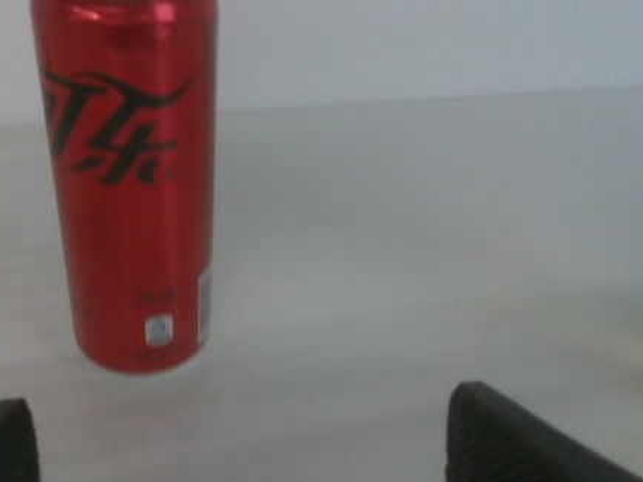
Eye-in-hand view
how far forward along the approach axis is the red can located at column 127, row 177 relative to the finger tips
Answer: 10.9 cm
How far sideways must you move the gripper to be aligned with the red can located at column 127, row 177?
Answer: left: 3.4 cm
